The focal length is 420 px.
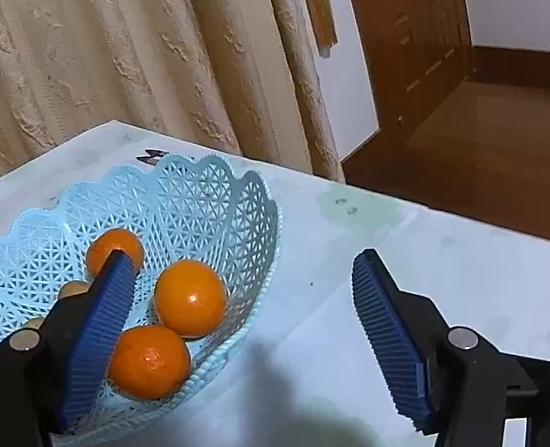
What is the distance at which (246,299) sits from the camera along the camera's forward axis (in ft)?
0.65

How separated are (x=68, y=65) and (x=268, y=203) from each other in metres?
0.73

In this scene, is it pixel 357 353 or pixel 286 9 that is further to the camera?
pixel 286 9

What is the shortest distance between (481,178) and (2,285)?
1.55m

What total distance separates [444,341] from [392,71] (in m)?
1.65

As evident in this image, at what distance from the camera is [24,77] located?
59.2cm

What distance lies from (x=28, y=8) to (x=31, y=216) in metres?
0.62

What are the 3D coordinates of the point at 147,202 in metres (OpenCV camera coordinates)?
(-0.090, -0.013, 0.284)

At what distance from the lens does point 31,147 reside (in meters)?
0.66

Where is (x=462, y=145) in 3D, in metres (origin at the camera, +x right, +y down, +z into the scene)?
(0.813, -0.309, 1.644)

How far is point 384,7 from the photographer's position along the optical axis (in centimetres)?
141.3

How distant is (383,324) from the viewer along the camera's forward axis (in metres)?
0.10

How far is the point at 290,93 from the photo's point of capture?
0.98 m

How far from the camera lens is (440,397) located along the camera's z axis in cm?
7.1

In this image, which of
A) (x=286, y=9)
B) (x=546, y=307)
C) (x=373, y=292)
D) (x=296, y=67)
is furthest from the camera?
(x=296, y=67)

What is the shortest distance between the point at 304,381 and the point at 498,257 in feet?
0.39

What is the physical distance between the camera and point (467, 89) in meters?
2.02

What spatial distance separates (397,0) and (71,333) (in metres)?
1.74

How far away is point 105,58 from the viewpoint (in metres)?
0.74

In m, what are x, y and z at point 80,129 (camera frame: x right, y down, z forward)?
(-0.409, -0.189, 0.793)

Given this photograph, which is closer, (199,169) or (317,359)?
(317,359)

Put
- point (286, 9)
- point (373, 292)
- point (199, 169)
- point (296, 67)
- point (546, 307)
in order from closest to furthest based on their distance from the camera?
point (373, 292) → point (546, 307) → point (199, 169) → point (286, 9) → point (296, 67)

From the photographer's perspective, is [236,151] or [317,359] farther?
[236,151]
